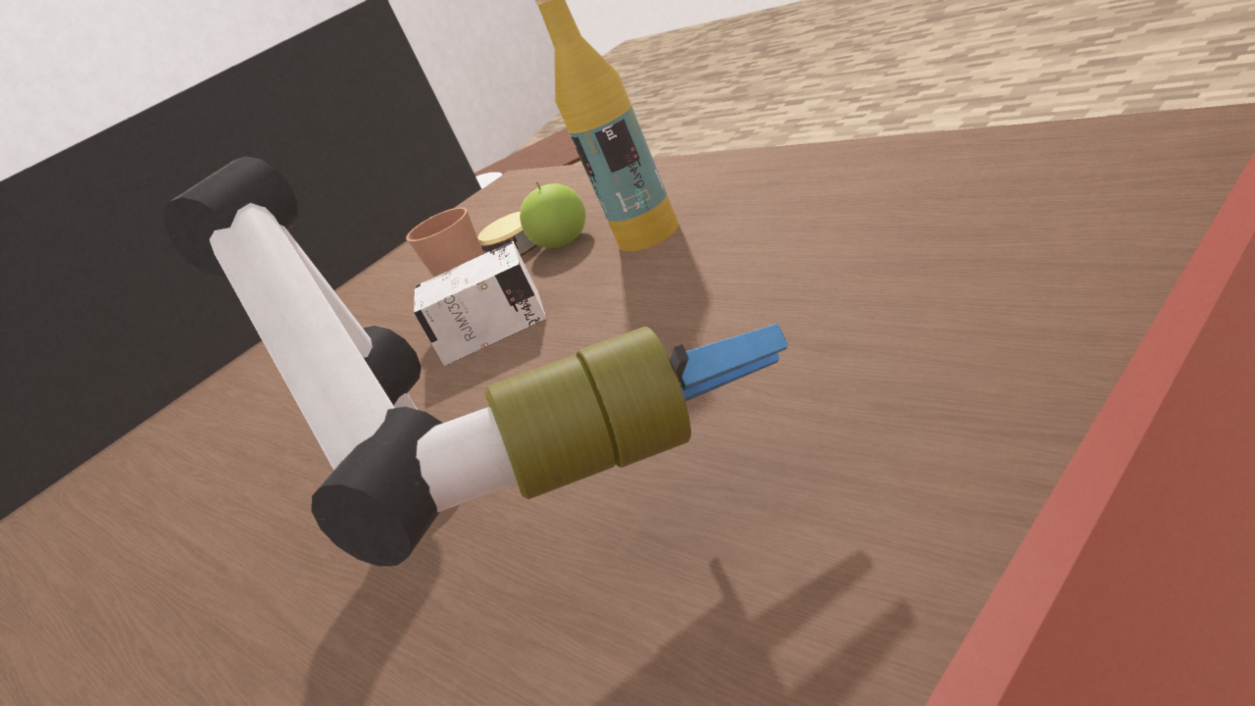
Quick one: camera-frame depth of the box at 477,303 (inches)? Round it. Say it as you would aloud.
Thirty-nine inches.
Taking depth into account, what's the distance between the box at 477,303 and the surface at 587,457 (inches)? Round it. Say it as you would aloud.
Nineteen inches.
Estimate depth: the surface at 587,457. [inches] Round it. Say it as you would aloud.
Twenty-two inches.
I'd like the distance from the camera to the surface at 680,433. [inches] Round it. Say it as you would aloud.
Twenty-two inches.
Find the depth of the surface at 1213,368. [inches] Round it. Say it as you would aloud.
Seventeen inches.
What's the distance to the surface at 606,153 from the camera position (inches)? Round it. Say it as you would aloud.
Forty inches.
